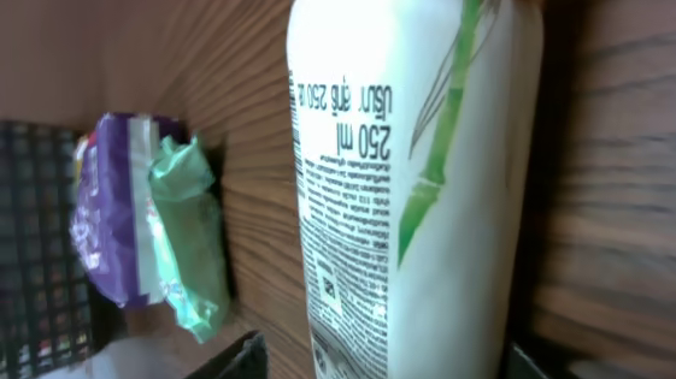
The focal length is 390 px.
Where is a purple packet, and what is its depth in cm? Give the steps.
Position in the image: (111, 230)
Edges: (112, 300), (134, 116)
Apparent size = √((134 - 112)² + (300 - 116)²) = 185 px
Actual size ≈ 12.5 cm
Depth = focal length · actual size / apparent size = 390 · 12.5 / 185 = 26.4 cm
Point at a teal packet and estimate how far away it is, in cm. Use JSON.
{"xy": [186, 217], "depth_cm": 22.3}
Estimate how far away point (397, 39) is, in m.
0.063
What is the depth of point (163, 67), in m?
0.314
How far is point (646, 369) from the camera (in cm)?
7.3
